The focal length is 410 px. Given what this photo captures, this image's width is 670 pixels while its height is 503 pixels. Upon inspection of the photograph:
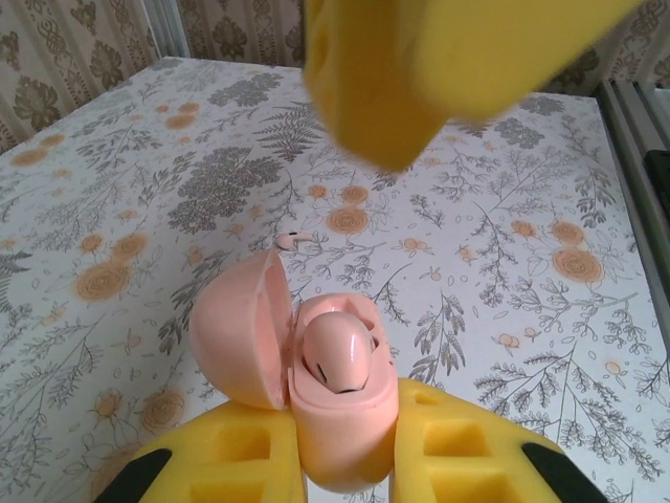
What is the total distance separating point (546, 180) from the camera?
1.398 ft

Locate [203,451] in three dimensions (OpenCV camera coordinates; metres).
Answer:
(-0.021, 0.031, 0.063)

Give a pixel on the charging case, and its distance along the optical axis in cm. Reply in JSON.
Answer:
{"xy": [340, 419], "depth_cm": 6.7}

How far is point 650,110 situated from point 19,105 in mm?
824

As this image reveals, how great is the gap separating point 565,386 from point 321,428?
10.06 inches

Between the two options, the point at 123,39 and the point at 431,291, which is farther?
the point at 123,39

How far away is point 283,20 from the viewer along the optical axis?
2.212 ft

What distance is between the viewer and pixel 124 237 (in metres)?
0.383

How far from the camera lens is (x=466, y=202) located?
40.4cm

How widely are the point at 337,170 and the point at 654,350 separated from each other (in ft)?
1.053

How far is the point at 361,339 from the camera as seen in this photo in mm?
74

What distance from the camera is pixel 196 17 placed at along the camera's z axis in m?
0.717

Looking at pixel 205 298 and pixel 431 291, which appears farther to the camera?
pixel 431 291

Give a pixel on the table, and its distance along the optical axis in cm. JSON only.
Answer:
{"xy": [523, 210], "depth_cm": 39.3}

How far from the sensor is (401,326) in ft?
0.993

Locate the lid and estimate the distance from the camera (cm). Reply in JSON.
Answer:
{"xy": [236, 330], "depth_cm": 6.6}

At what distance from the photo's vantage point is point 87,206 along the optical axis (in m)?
0.418

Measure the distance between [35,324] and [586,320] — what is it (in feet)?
1.380

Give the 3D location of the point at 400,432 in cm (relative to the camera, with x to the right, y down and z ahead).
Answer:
(1.0, 3.0, 6.7)

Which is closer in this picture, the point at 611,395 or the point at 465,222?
the point at 611,395
